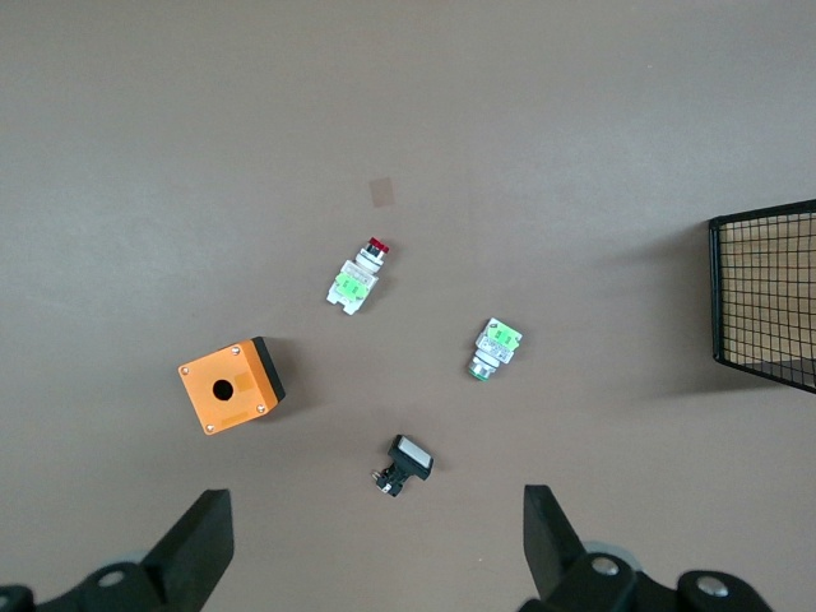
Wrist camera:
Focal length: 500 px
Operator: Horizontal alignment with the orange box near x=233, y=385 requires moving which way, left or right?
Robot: left
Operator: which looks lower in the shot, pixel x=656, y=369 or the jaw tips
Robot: the jaw tips
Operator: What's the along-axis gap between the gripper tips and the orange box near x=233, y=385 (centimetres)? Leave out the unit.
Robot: 32.8
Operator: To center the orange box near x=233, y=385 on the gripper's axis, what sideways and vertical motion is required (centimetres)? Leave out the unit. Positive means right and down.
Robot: -16.9, 4.1
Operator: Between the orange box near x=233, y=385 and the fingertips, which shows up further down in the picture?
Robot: the fingertips
